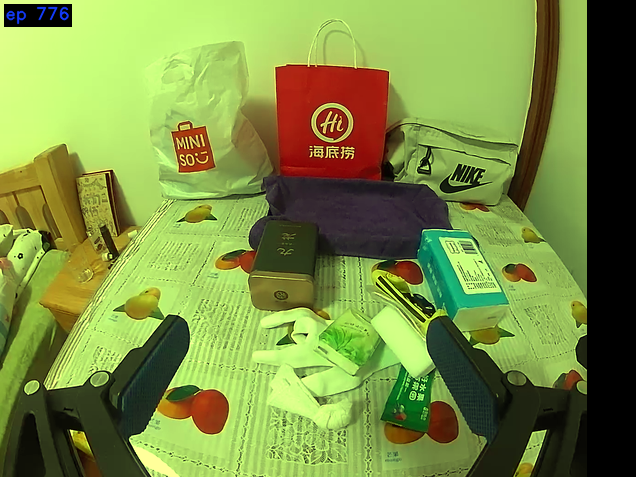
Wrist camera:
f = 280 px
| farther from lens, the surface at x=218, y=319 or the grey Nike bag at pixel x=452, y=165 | the grey Nike bag at pixel x=452, y=165 |
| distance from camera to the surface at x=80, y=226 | 30.6 inches |
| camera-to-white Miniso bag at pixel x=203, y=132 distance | 19.0 inches |
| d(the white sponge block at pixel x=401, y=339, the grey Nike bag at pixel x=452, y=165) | 18.1 inches |
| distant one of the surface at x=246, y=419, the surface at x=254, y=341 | the surface at x=254, y=341 |
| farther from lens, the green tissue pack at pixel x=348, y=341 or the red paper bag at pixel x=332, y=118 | the red paper bag |
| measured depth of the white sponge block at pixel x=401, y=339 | 10.0 inches |
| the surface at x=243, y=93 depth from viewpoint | 19.0 inches |
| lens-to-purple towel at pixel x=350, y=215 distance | 21.2 inches |
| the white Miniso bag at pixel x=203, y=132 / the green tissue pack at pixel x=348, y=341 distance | 17.0 inches |
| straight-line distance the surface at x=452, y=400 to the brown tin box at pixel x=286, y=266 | 10.1 inches |
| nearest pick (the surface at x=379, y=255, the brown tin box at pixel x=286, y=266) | the brown tin box at pixel x=286, y=266 |
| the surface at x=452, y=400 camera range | 9.6 inches |
